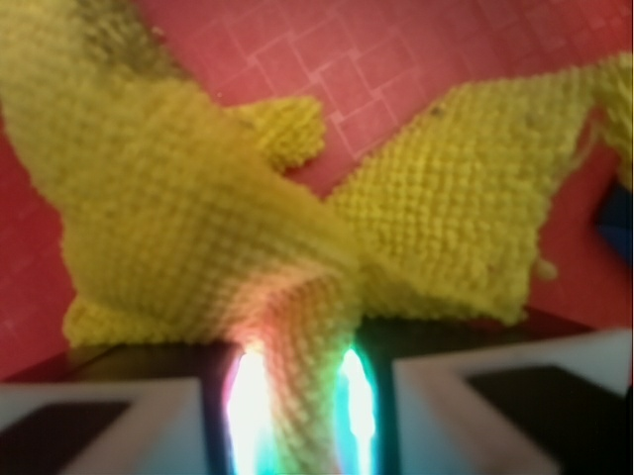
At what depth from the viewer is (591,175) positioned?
2.99 inches

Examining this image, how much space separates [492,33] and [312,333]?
0.08 m

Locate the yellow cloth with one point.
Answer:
(298, 228)

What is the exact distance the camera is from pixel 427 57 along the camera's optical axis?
0.07m

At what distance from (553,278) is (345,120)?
0.07m

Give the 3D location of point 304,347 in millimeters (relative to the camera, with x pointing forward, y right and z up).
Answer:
(62, 1, -20)

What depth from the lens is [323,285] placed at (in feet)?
0.21

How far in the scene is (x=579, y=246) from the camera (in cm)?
7.9

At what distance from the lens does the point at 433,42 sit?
0.224 feet

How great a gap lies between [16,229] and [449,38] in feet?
0.34

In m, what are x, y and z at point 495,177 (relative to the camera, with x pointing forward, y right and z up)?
(0.064, 0.039, 0.013)

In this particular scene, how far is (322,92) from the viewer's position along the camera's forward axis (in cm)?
6.8

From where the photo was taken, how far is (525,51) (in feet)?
0.23

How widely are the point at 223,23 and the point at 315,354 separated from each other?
69mm

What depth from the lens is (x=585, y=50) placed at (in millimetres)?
72
